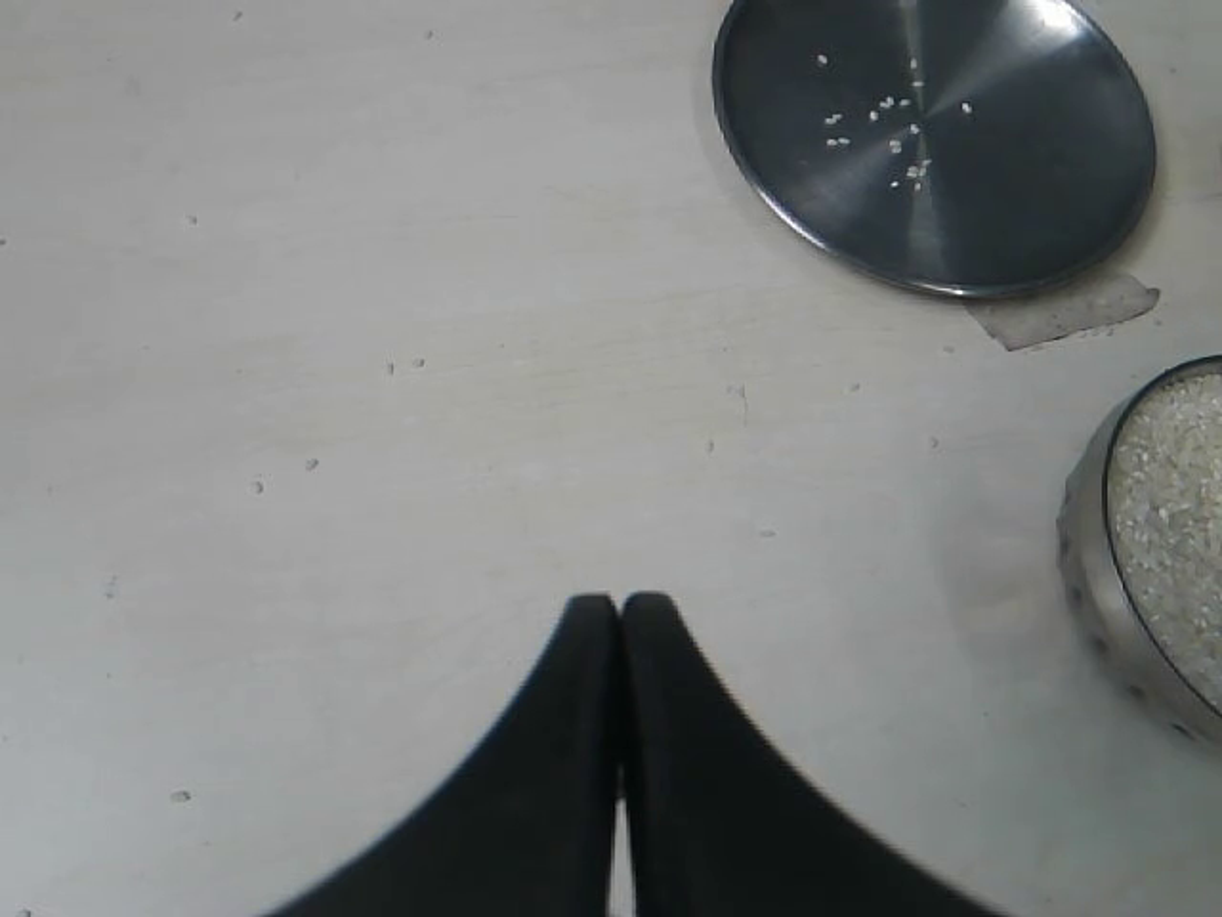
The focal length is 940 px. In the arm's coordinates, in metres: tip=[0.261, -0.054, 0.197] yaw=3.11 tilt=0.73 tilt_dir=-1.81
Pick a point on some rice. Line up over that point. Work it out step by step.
Rice: at (1165, 476)
Where the gripper would land: (497, 727)
Error right in the picture ≈ 0.216 m
Error up in the picture ≈ 0.082 m
Picture right, in the arm's axes = (cos(yaw), sin(yaw)) = (cos(3.11), sin(3.11)) = (-1.000, 0.032)
Picture up, in the arm's axes = (-sin(yaw), cos(yaw)) = (-0.032, -1.000)
Move = error right * picture right + error up * picture up = 0.216 * (-1.000, 0.032) + 0.082 * (-0.032, -1.000) = (-0.219, -0.075) m
Goal = tip + move = (0.261, -0.054) + (-0.219, -0.075) = (0.042, -0.129) m
Length of the move = sqrt((-0.219)^2 + (-0.075)^2) = 0.231 m
Lined up to begin with (within 0.02 m)? 0.231 >= 0.02, so no
